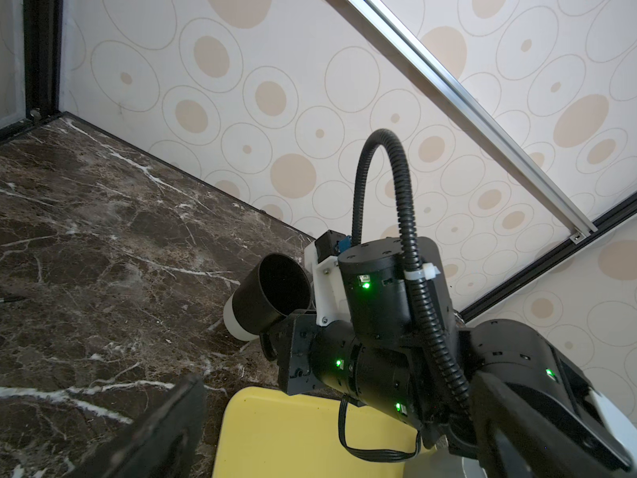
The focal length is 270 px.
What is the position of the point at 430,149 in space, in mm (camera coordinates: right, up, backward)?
(254, 188, -580)

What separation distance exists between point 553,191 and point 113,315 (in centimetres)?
87.9

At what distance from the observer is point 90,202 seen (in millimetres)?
423

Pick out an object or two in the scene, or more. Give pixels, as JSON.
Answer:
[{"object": "mug", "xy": [266, 295]}]

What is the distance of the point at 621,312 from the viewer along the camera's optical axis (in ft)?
1.95

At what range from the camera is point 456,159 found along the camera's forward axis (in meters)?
0.59

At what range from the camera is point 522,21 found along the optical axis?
1.434ft

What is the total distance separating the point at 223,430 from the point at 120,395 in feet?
0.38

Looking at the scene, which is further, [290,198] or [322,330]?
[290,198]

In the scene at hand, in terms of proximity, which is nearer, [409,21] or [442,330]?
[442,330]

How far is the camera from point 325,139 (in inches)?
22.55

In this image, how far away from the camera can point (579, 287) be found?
0.68 m

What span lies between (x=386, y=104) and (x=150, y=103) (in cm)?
45.1

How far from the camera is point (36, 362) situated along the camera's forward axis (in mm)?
285

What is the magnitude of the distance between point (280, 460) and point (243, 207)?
17.25 inches

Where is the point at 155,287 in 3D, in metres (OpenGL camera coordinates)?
(-0.226, -0.064, -0.393)

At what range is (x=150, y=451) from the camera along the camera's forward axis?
7.2 centimetres

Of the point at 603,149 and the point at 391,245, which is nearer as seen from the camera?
the point at 391,245
